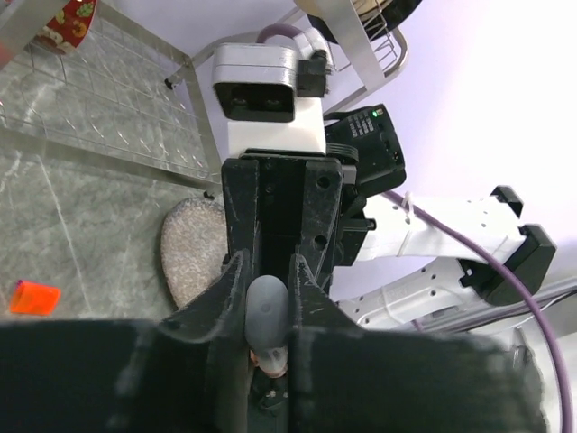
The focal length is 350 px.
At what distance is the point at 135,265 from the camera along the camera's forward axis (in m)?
0.446

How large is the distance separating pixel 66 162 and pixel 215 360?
0.451 m

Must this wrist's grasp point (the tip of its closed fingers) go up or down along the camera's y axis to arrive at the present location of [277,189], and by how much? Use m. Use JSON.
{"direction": "up", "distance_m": 0.035}

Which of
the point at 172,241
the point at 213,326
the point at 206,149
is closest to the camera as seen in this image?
the point at 213,326

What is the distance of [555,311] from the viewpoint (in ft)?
2.184

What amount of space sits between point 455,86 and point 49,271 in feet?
2.243

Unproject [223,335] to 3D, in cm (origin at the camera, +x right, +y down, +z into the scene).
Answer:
(-1.3, 2.3, 7.1)

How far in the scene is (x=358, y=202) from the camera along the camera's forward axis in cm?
30.8

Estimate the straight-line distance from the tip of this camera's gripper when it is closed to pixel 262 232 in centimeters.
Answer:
7.3

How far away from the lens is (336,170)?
195 millimetres

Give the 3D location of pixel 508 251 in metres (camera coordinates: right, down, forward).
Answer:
(0.240, 0.035, 0.380)

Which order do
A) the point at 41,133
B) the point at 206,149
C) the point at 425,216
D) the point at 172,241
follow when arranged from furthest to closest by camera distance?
the point at 206,149, the point at 172,241, the point at 41,133, the point at 425,216

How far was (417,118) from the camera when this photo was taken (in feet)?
2.210

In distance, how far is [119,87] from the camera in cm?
58.1

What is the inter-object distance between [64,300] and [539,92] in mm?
772

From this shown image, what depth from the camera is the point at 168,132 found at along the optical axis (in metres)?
0.645

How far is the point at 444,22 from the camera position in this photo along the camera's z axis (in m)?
0.608

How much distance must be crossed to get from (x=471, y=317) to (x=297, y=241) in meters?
0.647

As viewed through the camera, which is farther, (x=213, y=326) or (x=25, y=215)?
(x=25, y=215)

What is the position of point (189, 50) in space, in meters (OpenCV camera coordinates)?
(-0.201, -0.348, 0.723)

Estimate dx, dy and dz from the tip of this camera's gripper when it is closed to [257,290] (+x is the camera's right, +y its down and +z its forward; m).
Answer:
(-0.004, 0.005, -0.036)

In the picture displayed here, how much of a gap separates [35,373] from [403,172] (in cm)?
28.8

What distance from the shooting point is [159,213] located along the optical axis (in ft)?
1.730

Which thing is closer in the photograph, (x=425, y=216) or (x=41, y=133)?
(x=425, y=216)

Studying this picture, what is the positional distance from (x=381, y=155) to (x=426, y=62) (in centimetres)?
46.7

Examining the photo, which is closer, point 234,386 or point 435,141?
point 234,386

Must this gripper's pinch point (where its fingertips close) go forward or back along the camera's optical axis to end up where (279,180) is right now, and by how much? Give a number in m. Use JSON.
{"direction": "forward", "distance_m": 0.059}
